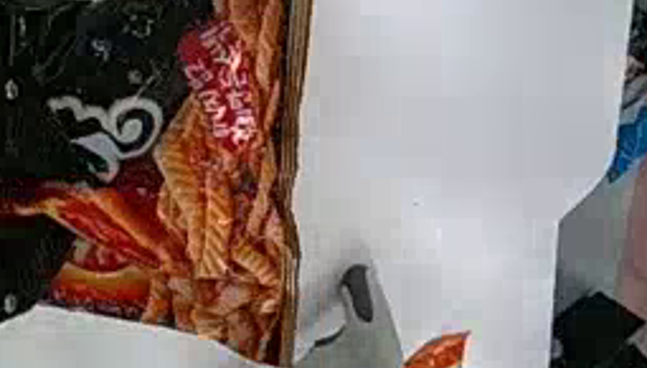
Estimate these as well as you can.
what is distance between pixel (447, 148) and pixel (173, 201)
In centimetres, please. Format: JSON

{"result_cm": 33.1}

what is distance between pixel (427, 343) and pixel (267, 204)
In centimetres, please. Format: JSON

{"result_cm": 52.7}

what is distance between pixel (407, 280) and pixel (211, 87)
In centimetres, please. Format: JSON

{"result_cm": 41.2}

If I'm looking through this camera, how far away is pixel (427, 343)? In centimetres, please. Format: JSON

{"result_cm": 66.8}

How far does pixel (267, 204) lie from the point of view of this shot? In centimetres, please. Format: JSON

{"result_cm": 19.4}

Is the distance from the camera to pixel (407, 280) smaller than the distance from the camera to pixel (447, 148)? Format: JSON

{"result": false}

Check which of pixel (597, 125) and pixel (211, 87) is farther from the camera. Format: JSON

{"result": "pixel (597, 125)"}

